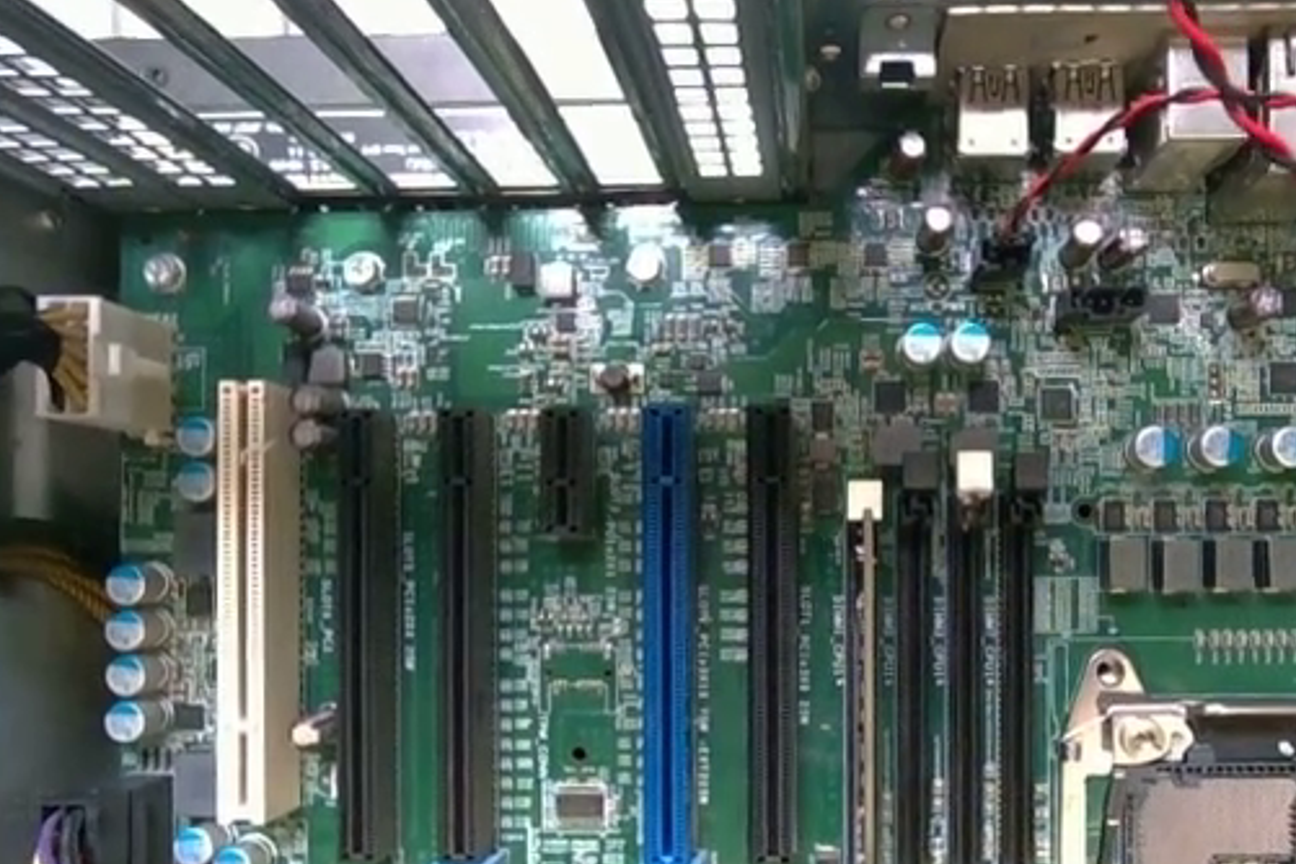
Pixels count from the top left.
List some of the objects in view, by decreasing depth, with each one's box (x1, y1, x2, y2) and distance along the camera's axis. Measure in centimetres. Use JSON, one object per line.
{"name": "white power connector", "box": [34, 295, 173, 437], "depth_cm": 19.2}
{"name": "black cable connector", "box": [970, 230, 1035, 295], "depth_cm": 19.1}

